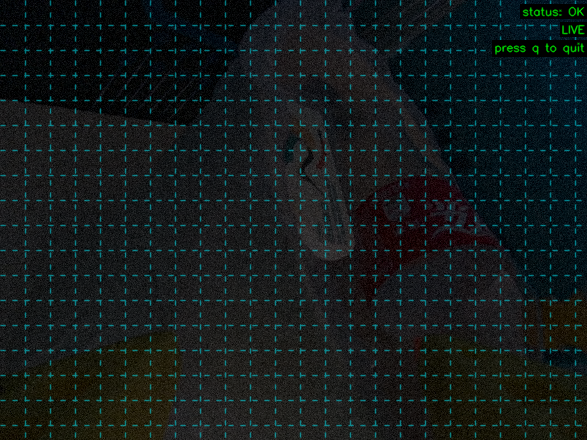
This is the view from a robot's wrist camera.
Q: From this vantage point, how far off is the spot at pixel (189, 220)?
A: about 10.7 cm
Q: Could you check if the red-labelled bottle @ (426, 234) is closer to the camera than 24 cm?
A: yep
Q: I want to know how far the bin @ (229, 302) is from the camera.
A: about 9.1 cm
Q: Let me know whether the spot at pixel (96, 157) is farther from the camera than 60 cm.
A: nope
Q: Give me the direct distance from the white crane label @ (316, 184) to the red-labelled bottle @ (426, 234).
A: about 4.8 cm
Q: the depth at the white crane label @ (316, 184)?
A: about 14.7 cm
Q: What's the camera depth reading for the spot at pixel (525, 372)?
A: about 6.9 cm
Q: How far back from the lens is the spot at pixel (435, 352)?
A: about 8.3 cm
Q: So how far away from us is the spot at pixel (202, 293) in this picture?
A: about 9.7 cm
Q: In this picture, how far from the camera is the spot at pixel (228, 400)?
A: about 9.5 cm
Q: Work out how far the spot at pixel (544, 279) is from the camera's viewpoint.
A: about 44.3 cm
